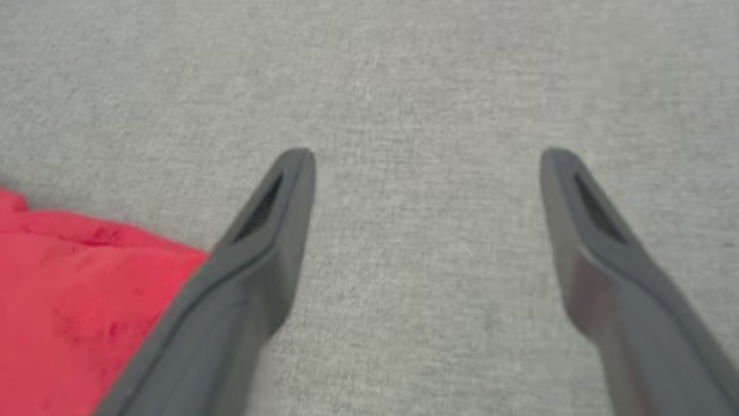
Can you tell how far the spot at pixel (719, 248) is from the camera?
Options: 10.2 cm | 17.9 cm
17.9 cm
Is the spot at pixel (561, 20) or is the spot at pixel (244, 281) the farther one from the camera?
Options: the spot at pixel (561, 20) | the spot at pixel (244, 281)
the spot at pixel (561, 20)
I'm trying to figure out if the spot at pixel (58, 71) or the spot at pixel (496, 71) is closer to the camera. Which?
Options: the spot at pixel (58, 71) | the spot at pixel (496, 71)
the spot at pixel (496, 71)
